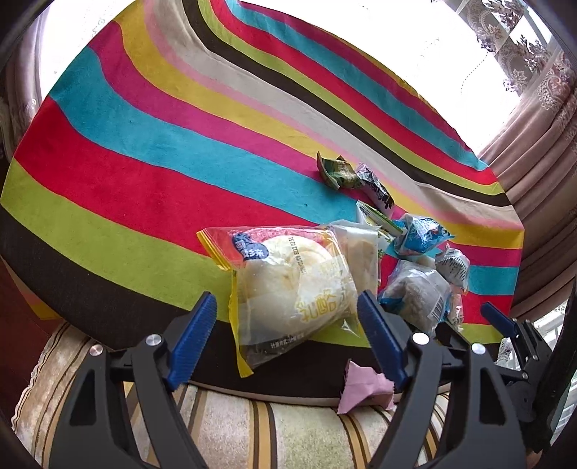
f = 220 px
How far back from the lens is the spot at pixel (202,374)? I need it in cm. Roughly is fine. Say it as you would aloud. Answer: eleven centimetres
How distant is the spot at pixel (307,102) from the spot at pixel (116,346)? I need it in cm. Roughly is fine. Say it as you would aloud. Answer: forty-one centimetres
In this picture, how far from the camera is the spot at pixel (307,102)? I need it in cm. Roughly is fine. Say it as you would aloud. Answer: thirty-three centimetres
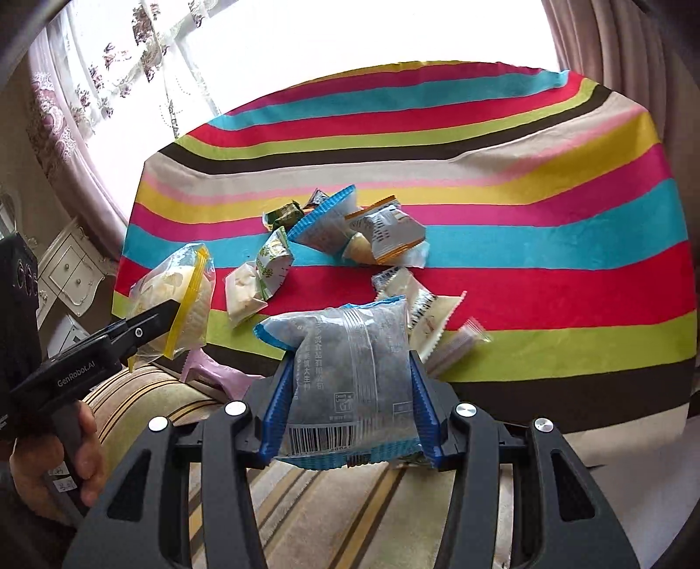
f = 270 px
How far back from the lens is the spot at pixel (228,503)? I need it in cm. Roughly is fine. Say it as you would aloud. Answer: four centimetres
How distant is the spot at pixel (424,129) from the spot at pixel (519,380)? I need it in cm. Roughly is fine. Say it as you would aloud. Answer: forty-four centimetres
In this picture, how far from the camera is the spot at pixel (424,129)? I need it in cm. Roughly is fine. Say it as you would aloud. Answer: forty-two centimetres
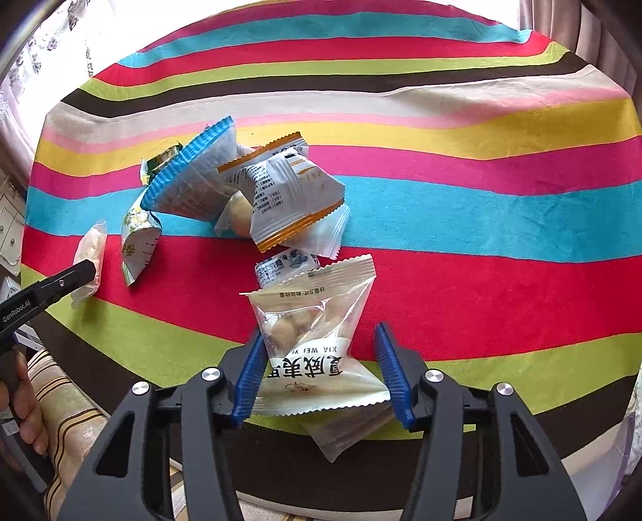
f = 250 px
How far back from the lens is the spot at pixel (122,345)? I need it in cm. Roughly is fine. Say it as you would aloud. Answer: thirteen centimetres
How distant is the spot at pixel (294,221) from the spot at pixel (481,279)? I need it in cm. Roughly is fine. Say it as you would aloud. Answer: twelve centimetres
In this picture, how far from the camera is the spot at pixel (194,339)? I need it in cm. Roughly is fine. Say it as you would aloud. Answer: thirteen centimetres
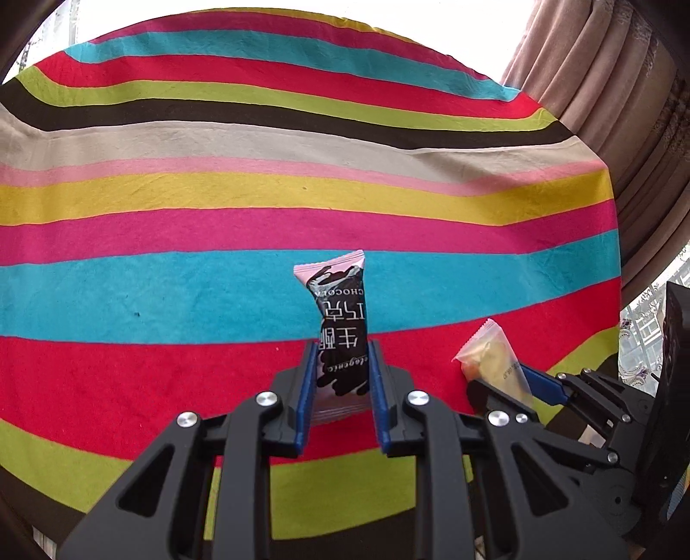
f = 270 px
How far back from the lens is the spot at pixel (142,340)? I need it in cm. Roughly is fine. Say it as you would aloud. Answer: twelve centimetres
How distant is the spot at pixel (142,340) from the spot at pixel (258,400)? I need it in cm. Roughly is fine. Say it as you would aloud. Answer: ten centimetres
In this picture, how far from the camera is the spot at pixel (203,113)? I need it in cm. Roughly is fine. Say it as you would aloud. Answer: twenty-two centimetres
